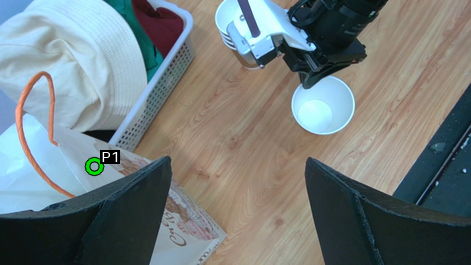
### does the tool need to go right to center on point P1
No.

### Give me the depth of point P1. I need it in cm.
26.2

